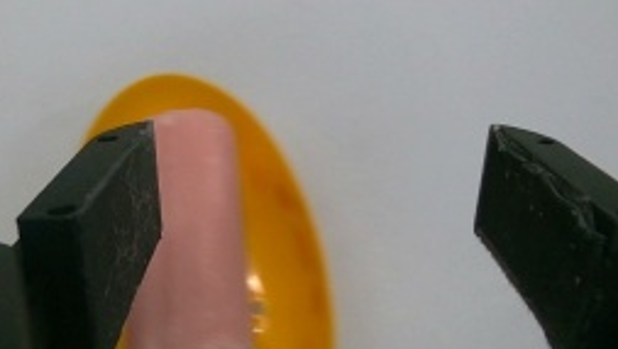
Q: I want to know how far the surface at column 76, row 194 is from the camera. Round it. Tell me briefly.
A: From the lens, the surface at column 76, row 194 is about 8 cm away.
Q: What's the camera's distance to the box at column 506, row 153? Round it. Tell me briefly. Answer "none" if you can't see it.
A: none
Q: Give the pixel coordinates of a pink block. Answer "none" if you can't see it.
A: column 196, row 272
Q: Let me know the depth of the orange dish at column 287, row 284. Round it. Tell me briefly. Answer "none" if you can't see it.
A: The z-distance from the camera to the orange dish at column 287, row 284 is 17 cm.
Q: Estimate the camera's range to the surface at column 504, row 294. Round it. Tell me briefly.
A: The depth of the surface at column 504, row 294 is 21 cm.
